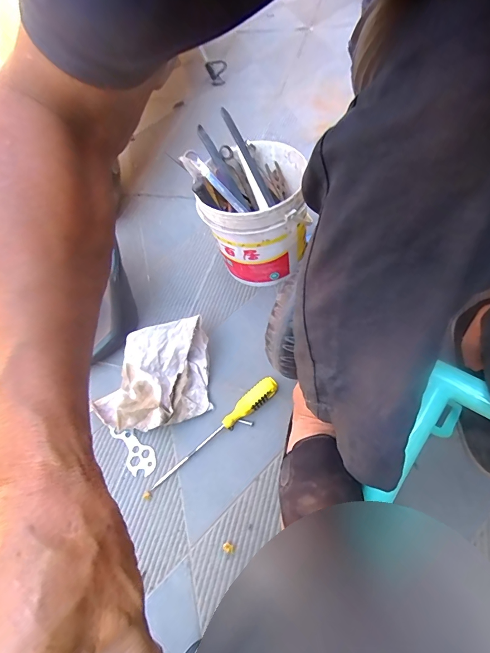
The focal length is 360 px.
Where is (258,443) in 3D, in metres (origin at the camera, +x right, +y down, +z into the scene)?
(0.022, 0.184, 0.561)

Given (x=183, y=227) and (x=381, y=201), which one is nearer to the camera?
(x=381, y=201)

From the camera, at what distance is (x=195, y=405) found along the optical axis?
1.946 ft

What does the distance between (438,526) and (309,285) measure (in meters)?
0.43

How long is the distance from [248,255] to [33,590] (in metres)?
0.58

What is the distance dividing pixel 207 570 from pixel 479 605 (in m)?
0.34

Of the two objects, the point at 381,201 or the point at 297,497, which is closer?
the point at 381,201

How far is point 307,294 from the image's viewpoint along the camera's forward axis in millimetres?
267

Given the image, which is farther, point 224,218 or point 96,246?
point 224,218

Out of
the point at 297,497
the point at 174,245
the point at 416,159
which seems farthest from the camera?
the point at 174,245

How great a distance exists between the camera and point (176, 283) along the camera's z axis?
2.624 feet

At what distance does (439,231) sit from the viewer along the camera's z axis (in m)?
0.16

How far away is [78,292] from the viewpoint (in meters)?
0.21

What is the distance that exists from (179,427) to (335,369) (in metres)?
0.37

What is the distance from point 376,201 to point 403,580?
1.624 feet

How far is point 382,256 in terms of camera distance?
186 millimetres

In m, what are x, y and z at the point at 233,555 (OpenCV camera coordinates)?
(-0.015, 0.311, 0.480)

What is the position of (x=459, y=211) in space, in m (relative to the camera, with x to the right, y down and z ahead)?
(0.092, -0.049, 0.152)

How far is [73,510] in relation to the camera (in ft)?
0.50

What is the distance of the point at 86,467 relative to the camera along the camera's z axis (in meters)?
0.17

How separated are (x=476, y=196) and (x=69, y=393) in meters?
0.20

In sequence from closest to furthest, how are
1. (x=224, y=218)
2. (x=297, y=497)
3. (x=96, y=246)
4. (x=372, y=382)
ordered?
1. (x=96, y=246)
2. (x=372, y=382)
3. (x=297, y=497)
4. (x=224, y=218)

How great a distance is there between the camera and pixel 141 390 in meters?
0.60
